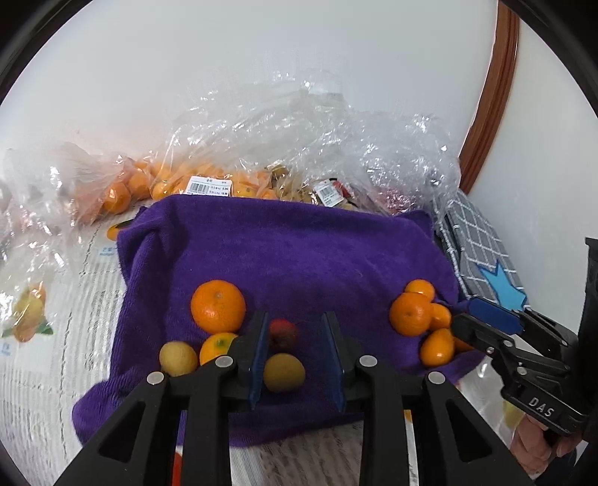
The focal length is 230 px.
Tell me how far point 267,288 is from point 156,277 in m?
0.10

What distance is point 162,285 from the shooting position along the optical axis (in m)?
0.17

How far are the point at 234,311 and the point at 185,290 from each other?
5.8 cm

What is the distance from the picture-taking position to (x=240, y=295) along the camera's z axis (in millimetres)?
161

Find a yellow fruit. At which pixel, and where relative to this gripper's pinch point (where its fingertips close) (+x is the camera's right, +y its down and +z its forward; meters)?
[284, 372], offset (-0.006, 0.035, -0.001)

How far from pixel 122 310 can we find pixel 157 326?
0.03m

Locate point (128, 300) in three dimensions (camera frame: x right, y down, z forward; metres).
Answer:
(-0.111, 0.027, 0.122)

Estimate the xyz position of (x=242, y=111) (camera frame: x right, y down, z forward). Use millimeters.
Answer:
(-73, -202, 263)

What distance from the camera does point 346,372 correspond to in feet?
0.24

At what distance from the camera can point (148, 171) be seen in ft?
0.82

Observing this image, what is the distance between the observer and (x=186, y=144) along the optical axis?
9.92 inches

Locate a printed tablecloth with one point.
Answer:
[56,337]

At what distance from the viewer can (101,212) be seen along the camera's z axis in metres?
0.20

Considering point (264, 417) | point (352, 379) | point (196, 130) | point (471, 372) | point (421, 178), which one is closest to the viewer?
point (352, 379)

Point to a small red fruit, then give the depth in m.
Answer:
[283,334], 0.153 m

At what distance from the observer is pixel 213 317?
5.62 inches

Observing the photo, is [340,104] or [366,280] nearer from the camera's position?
[366,280]

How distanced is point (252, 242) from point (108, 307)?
6.27 inches

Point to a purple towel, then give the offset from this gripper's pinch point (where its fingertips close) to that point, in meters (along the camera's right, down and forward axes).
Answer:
(292, 254), offset (-0.003, -0.039, 0.110)

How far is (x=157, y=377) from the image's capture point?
6.3 centimetres

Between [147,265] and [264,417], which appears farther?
[147,265]
